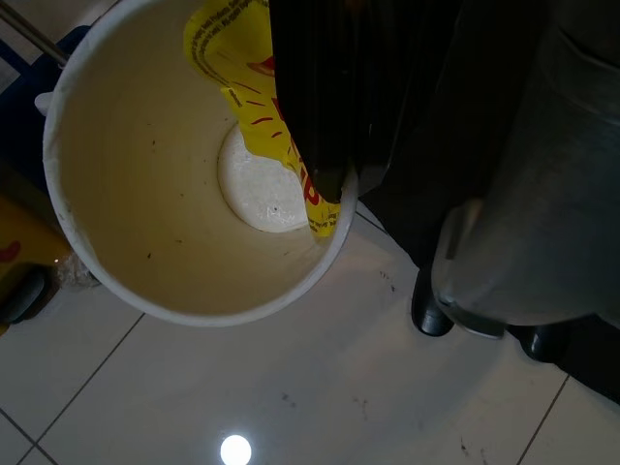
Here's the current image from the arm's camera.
camera-to-round paper tub seen at (144, 203) distance: 139 mm
distance from camera to the spot at pixel (74, 220): 107 mm
the spot at pixel (50, 418) distance to camera: 642 mm
